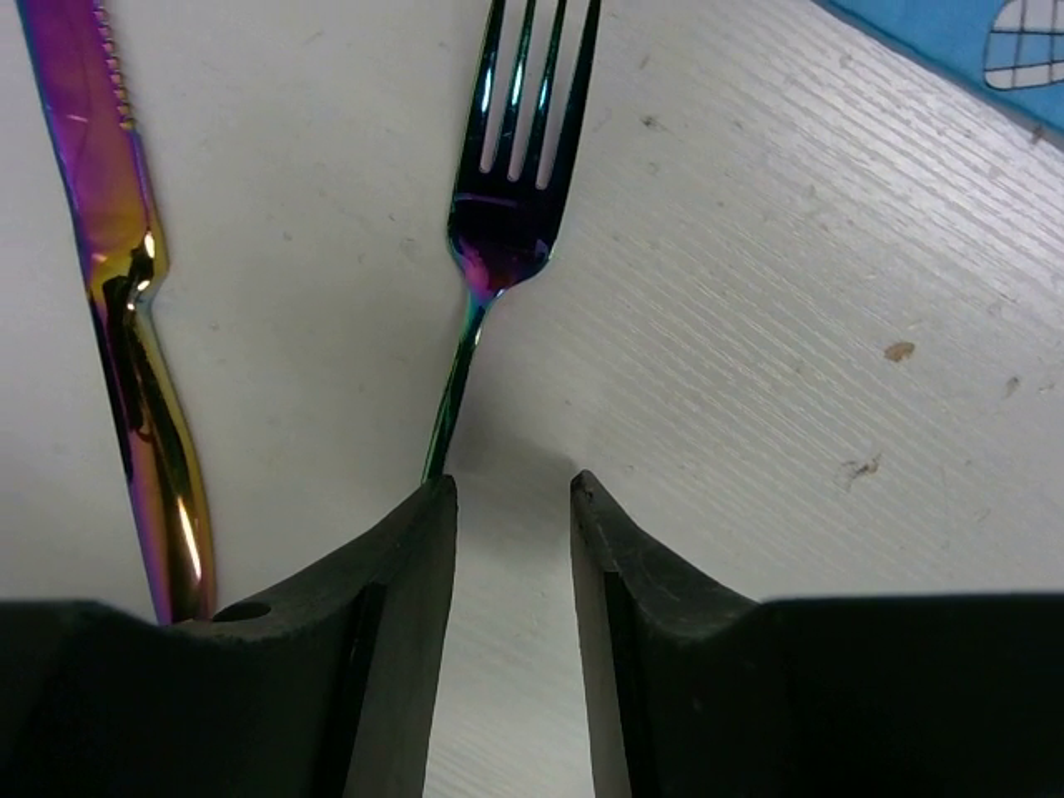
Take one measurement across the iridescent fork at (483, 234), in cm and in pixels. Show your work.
Actual size ~ 2.2 cm
Endpoints: (447, 227), (550, 248)
Size in pixels = sqrt((550 - 447)**2 + (248 - 227)**2) = 105 px
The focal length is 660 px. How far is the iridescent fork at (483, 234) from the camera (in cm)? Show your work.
Distance = focal length * actual size / size in pixels = 660 * 2.2 / 105 = 13.8 cm
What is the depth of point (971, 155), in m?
0.126
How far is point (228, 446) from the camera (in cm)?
16.1
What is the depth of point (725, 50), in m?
0.126
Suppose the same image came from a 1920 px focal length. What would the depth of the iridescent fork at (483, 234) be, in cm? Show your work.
Distance = focal length * actual size / size in pixels = 1920 * 2.2 / 105 = 40.2 cm
